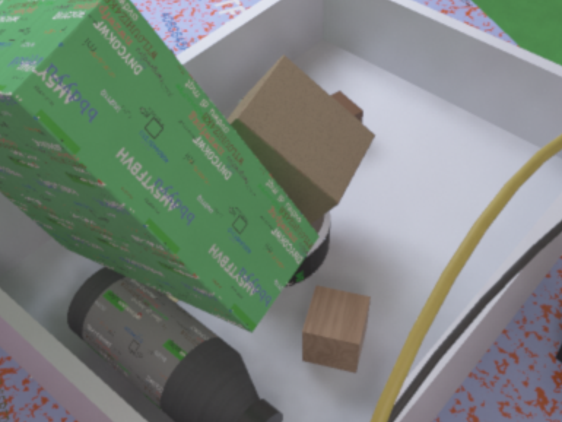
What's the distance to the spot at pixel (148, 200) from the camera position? 31.0 cm.
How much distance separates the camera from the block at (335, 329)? 45.2 cm.
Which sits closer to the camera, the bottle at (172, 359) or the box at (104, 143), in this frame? The box.
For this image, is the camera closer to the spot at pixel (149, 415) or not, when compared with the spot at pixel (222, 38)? Yes.
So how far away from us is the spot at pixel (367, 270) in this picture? 52.3 cm.
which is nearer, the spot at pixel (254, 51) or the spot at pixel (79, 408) The spot at pixel (79, 408).
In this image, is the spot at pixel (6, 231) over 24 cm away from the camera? Yes.
